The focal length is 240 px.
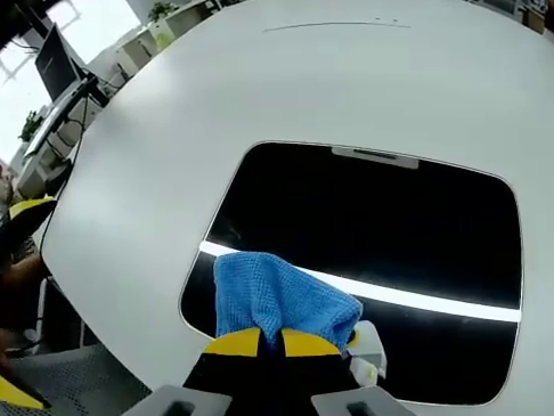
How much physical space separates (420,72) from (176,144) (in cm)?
31.4

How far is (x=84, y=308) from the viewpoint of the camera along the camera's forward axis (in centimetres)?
17.9

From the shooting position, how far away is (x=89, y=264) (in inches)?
8.16

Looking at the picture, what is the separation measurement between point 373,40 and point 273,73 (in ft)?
0.59

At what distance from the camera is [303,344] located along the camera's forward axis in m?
0.09

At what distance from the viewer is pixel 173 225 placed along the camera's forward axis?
19.6 centimetres

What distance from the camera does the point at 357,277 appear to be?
13.3cm

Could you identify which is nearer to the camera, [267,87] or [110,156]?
[267,87]

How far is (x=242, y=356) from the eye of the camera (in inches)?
3.03

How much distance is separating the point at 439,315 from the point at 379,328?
0.128 ft

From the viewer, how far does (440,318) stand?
4.12 inches

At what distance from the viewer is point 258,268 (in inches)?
4.96

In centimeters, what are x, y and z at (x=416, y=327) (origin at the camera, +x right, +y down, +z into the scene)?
(8.1, 6.6, 10.7)

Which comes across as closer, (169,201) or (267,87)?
(169,201)

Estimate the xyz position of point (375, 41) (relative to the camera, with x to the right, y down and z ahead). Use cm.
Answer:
(15.9, -26.1, 28.6)

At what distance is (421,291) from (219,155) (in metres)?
0.20

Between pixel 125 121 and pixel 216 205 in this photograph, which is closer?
pixel 216 205

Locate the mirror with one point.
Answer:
[392,231]
